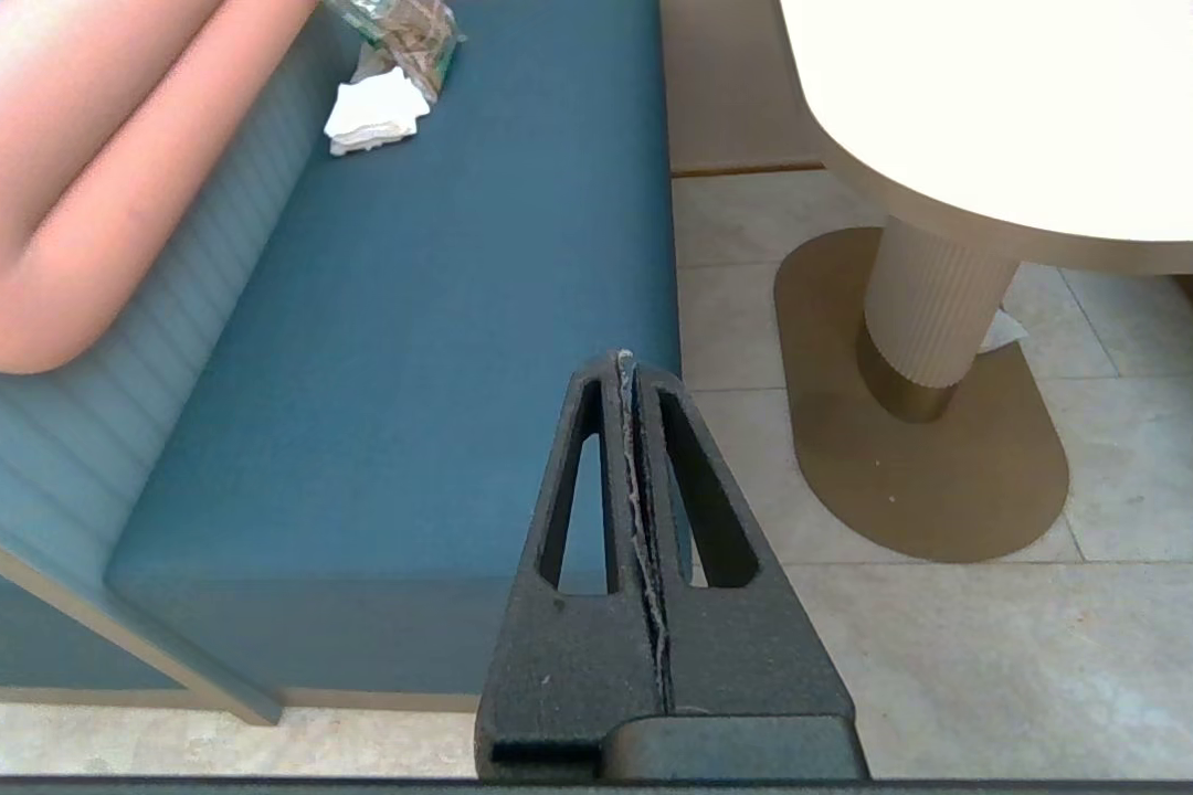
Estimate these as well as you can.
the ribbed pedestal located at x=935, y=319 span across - 41 cm
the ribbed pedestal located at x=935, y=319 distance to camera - 100 cm
